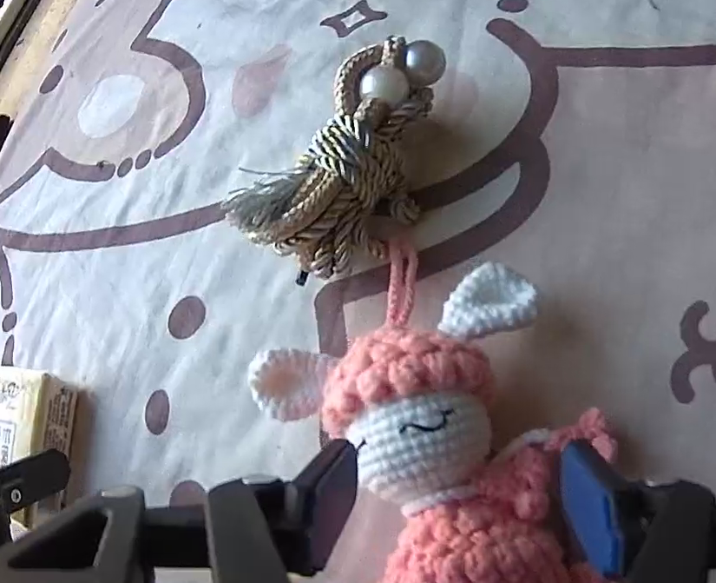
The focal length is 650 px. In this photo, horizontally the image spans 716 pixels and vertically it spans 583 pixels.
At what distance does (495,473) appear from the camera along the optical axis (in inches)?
6.61

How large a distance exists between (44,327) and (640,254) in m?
0.298

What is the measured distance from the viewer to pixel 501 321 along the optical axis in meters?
0.207

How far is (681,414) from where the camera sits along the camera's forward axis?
19.3 centimetres

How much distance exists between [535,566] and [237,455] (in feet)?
0.453

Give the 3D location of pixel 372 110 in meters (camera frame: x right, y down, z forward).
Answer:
(0.004, -0.067, 0.233)

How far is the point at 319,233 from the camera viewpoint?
22.8cm

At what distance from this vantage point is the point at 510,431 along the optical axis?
0.700 ft

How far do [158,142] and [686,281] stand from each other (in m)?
0.270

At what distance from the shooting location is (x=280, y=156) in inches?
11.59

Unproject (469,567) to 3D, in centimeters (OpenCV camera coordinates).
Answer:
(2.6, 6.8, 14.8)

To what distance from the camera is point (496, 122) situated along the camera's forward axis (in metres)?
0.258

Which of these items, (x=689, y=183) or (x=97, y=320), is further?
(x=97, y=320)

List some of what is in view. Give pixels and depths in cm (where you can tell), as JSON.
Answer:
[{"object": "knotted cord", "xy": [355, 186]}, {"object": "pink crochet doll", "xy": [450, 473], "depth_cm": 16.2}]

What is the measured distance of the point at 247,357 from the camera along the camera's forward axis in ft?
0.865

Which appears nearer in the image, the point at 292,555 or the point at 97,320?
the point at 292,555

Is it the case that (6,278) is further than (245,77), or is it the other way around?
(6,278)

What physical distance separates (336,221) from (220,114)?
13.1cm
